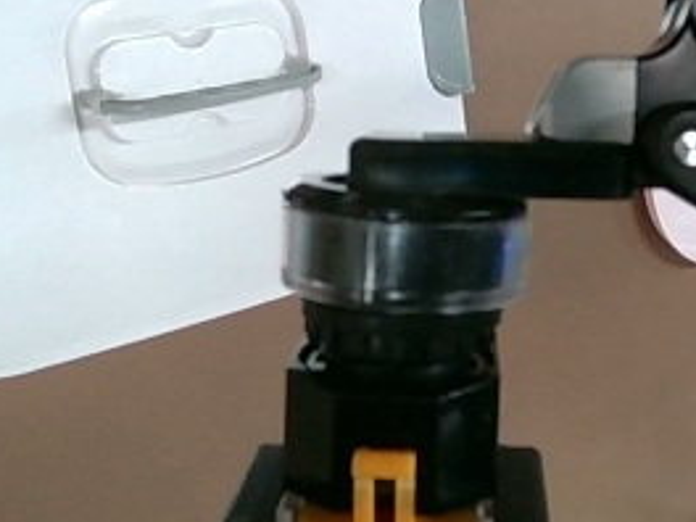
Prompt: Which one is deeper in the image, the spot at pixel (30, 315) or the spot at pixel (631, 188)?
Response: The spot at pixel (30, 315)

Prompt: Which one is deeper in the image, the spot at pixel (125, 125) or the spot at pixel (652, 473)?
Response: The spot at pixel (652, 473)

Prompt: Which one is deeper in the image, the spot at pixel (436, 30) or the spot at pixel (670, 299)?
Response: The spot at pixel (670, 299)

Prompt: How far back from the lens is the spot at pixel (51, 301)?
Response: 0.484 m

